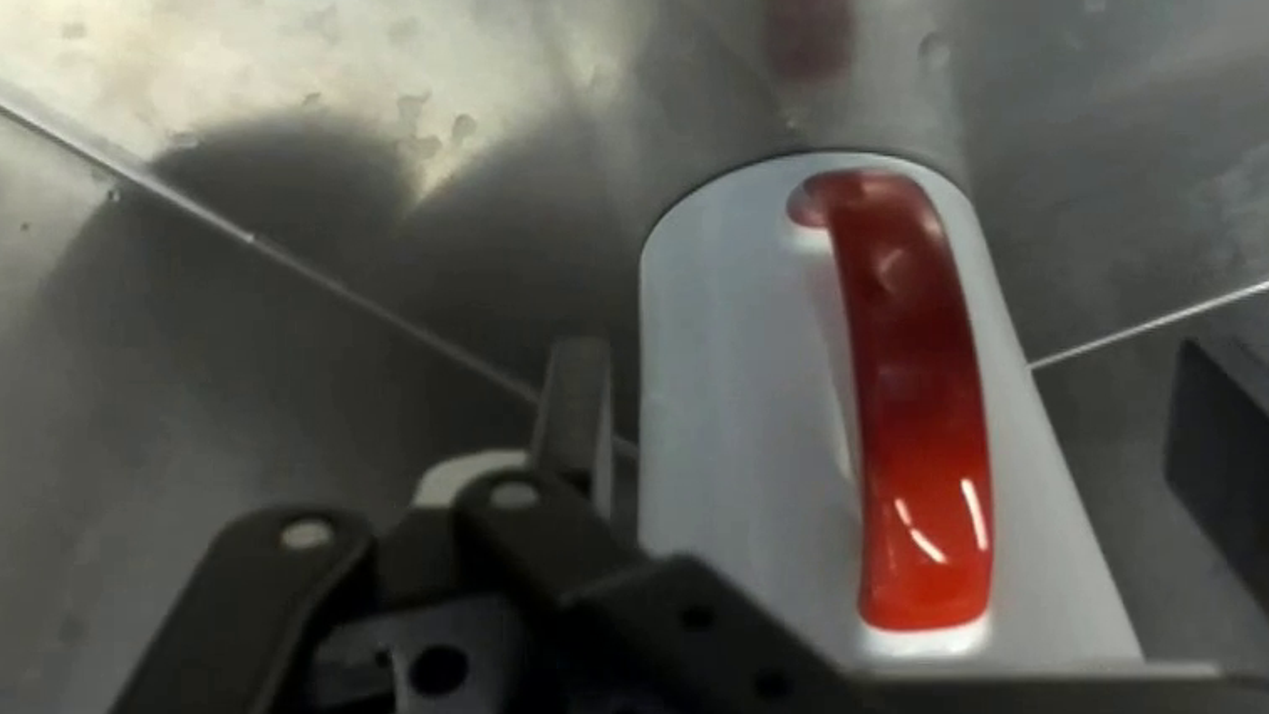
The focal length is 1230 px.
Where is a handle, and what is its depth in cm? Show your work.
Location: (912, 349)
Edge pixels: (862, 170), (944, 627)
Size in the image = √((944 − 862)² + (627 − 170)²) = 464 px
True size ≈ 7.0 cm
Depth = focal length × true size / size in the image = 1230 × 7.0 / 464 = 18.6 cm
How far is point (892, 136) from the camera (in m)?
0.235
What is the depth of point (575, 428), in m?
0.134
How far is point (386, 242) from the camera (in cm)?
25.0
